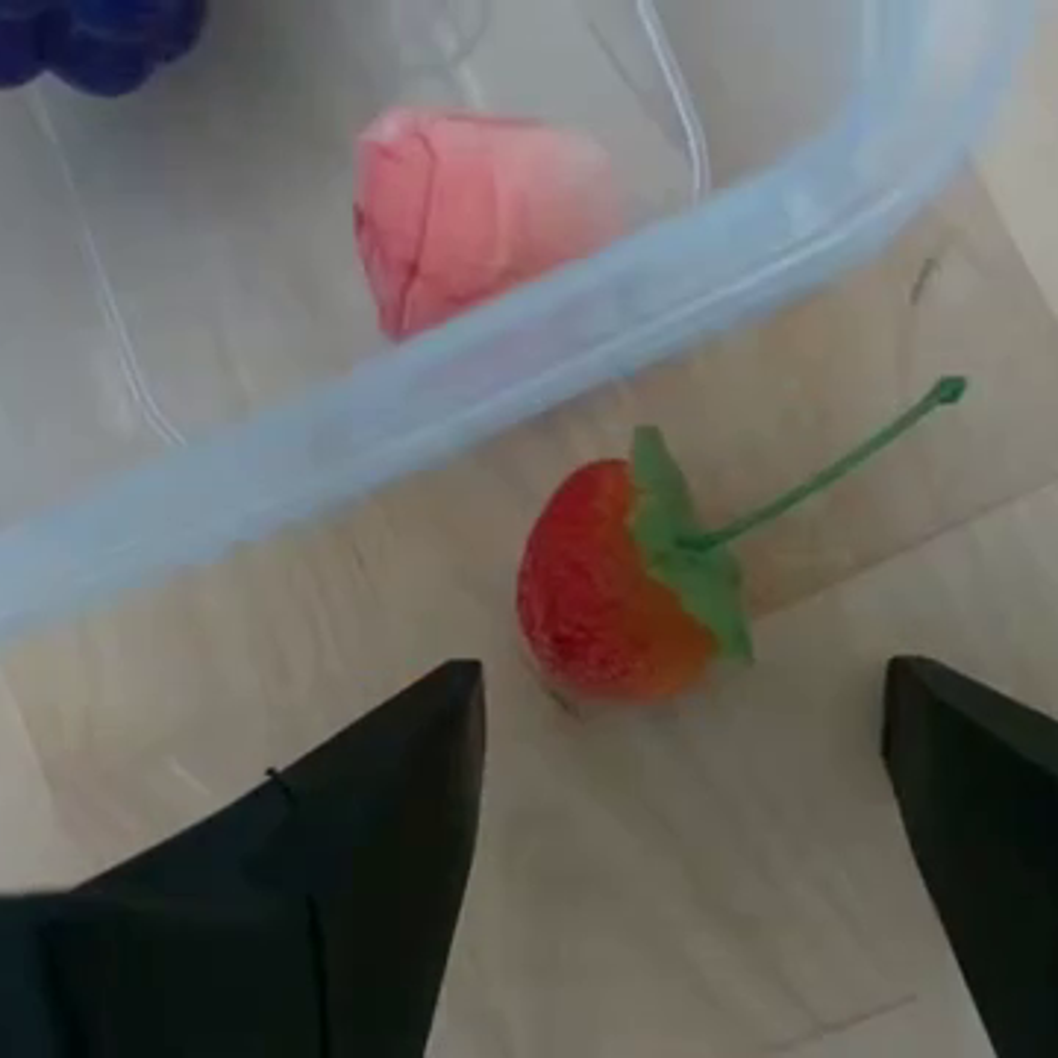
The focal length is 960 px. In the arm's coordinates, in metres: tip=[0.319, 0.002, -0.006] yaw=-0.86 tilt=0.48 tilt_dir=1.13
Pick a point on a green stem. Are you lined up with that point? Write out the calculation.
Green stem: pixel (950, 386)
Spot straight below the gripper: (683, 694)
Error right in the picture ~ 0.030 m
Error up in the picture ~ 0.035 m
Picture right, in the arm's axes = (cos(yaw), sin(yaw)) = (cos(-0.86), sin(-0.86)) = (0.652, -0.758)
Picture up, in the arm's axes = (-sin(yaw), cos(yaw)) = (0.758, 0.652)
Move = error right * picture right + error up * picture up = 0.030 * (0.652, -0.758) + 0.035 * (0.758, 0.652) = (0.046, 0.000) m
Target = tip + move = (0.319, 0.002) + (0.046, 0.000) = (0.365, 0.002) m
Length of the move = sqrt(0.046**2 + 0.000**2) = 0.046 m
Lined up (within 0.02 m)? 0.046 >= 0.02, so no
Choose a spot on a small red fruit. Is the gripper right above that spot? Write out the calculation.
Small red fruit: pixel (630, 583)
Spot straight below the gripper: (683, 694)
Error right in the picture ~ -0.005 m
Error up in the picture ~ 0.013 m
Picture right, in the arm's axes = (cos(yaw), sin(yaw)) = (cos(-0.86), sin(-0.86)) = (0.652, -0.758)
Picture up, in the arm's axes = (-sin(yaw), cos(yaw)) = (0.758, 0.652)
Move = error right * picture right + error up * picture up = -0.005 * (0.652, -0.758) + 0.013 * (0.758, 0.652) = (0.007, 0.012) m
Target = tip + move = (0.319, 0.002) + (0.007, 0.012) = (0.326, 0.014) m
Length of the move = sqrt(0.007**2 + 0.012**2) = 0.014 m
Lined up (within 0.02 m)? 0.014 < 0.02, so yes
